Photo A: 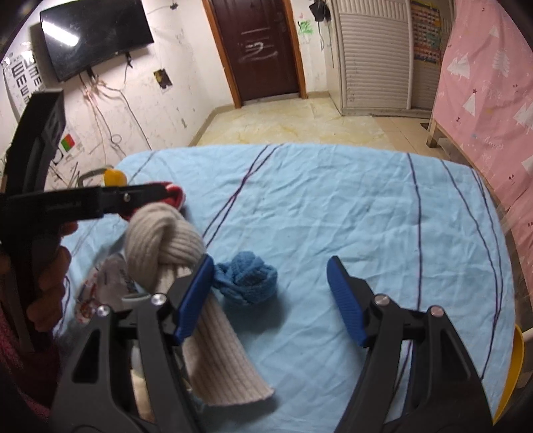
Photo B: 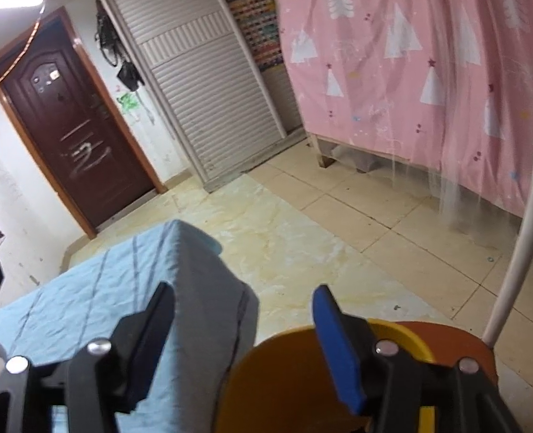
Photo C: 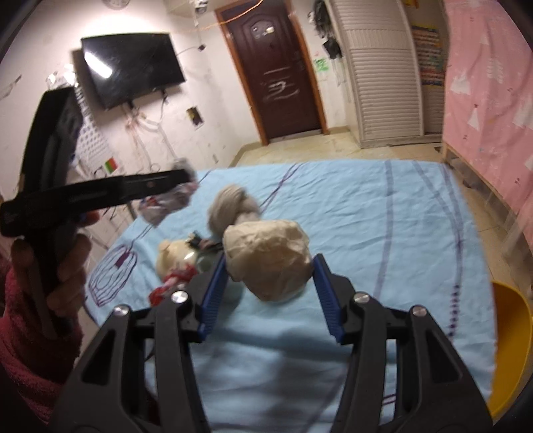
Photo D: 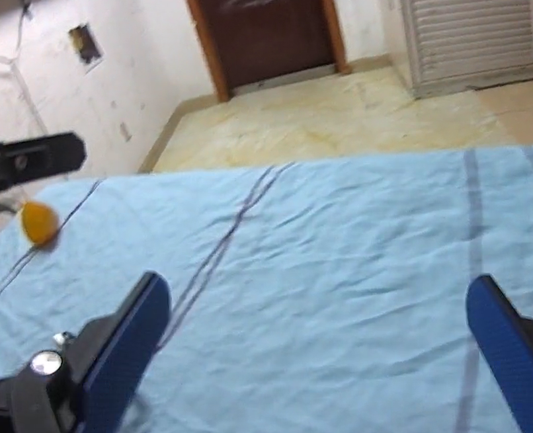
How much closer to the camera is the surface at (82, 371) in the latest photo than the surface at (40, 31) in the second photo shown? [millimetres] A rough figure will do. 1570 mm.
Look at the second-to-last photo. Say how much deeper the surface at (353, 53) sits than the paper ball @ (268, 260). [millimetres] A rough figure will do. 1226 mm.
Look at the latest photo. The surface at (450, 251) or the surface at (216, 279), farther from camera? The surface at (216, 279).
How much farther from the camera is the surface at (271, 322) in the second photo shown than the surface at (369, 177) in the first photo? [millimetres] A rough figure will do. 934 mm.
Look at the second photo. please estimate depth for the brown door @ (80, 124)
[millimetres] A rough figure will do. 2186 mm.
